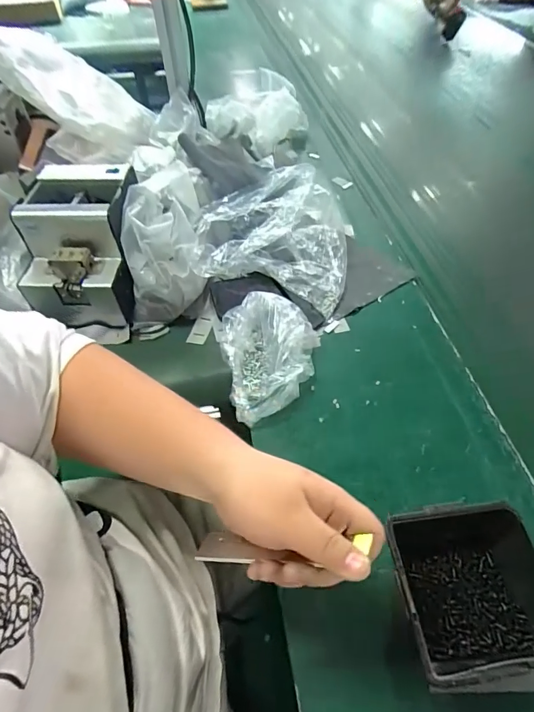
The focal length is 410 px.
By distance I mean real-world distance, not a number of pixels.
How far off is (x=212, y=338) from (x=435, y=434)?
31.0cm

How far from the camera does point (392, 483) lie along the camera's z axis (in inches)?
17.90

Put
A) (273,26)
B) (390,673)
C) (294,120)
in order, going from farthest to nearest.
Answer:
(273,26) → (294,120) → (390,673)

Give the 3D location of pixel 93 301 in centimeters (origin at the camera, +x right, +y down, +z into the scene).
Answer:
(-23.0, -7.3, 55.0)

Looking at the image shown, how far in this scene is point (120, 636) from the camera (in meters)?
0.306

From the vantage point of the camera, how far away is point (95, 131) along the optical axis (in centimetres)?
67.8

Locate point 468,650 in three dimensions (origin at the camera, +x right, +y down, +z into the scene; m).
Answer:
(0.167, 0.244, 0.343)

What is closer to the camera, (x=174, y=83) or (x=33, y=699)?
(x=33, y=699)

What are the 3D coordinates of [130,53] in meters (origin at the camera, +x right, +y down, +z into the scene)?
(-0.564, -1.252, 1.716)

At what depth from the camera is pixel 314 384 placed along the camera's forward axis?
0.529m

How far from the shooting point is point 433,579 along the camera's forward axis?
379 millimetres

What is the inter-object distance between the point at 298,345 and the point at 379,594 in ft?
0.943

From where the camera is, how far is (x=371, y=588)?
382mm

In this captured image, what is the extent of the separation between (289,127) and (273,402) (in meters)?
0.706

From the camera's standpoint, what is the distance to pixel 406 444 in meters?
0.470

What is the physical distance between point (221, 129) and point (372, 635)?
0.859 m

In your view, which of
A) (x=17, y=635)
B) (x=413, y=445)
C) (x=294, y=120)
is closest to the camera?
(x=17, y=635)

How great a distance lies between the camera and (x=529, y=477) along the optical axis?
1.456 feet

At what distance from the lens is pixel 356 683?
342 mm

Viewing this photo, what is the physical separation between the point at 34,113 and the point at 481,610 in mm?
905

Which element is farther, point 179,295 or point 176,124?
point 176,124

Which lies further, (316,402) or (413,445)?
(316,402)

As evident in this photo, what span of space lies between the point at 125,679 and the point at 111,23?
2.225m
